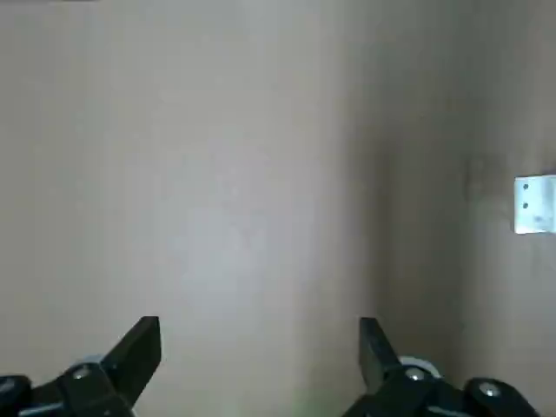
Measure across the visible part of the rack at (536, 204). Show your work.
Physical span ≈ 10.2 cm
Opposite edges: (534, 175), (534, 233)
Span in pixels = 233 − 175 = 58 px
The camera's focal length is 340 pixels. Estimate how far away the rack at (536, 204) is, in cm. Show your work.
Depth = focal length × physical span ÷ span in pixels = 340 × 10.2 ÷ 58 = 59.8 cm
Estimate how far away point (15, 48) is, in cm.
58.2
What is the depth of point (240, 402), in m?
0.676
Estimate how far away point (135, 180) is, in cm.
61.1
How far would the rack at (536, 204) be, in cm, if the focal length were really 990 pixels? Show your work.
Depth = focal length × physical span ÷ span in pixels = 990 × 10.2 ÷ 58 = 174.1 cm
